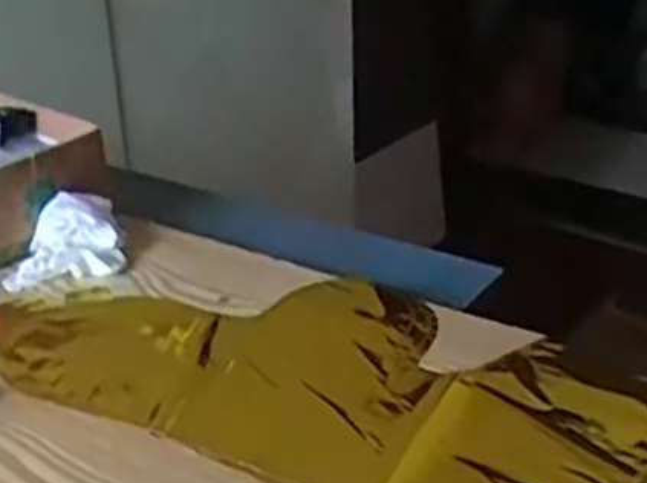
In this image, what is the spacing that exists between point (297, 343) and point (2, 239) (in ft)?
0.806

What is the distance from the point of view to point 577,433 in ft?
1.665

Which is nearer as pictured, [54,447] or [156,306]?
[54,447]

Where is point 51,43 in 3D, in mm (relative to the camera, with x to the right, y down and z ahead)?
(-325, -236, 1190)

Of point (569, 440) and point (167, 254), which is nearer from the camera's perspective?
point (569, 440)

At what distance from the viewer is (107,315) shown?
625 mm

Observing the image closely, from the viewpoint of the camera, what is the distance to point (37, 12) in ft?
3.834

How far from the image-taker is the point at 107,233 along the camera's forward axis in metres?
0.700

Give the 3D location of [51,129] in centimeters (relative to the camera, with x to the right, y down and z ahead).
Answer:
(-21.6, -8.9, 78.9)

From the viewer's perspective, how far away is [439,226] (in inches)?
107.39

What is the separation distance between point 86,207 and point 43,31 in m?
0.538

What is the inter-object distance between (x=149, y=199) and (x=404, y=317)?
32.2cm

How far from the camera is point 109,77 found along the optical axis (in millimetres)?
1207

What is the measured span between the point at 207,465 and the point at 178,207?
1.314ft

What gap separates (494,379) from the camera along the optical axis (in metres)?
0.546

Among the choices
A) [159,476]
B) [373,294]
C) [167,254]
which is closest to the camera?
[159,476]

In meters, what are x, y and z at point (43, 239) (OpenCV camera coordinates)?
(-0.198, -0.002, 0.698)

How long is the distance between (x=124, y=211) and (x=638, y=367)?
642 mm

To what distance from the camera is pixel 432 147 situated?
2.701 metres

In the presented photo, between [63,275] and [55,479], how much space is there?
0.708 feet

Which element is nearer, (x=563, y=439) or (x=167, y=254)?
(x=563, y=439)

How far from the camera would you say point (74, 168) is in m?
0.732

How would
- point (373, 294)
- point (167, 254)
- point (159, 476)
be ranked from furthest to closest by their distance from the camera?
point (167, 254)
point (373, 294)
point (159, 476)
